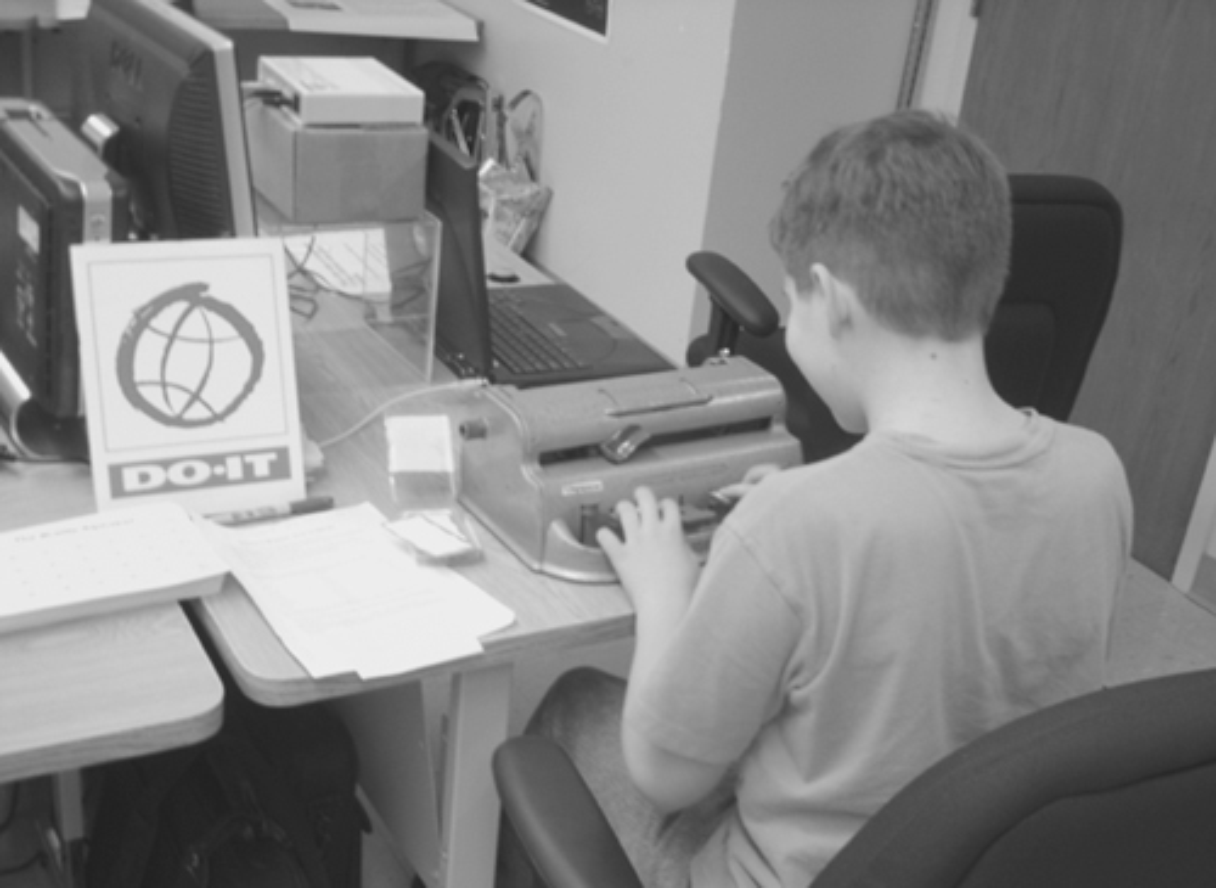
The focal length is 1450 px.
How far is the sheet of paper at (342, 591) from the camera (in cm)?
135.4
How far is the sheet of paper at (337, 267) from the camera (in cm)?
191.0
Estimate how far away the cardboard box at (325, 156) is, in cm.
172.9
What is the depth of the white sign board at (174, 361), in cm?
145.8
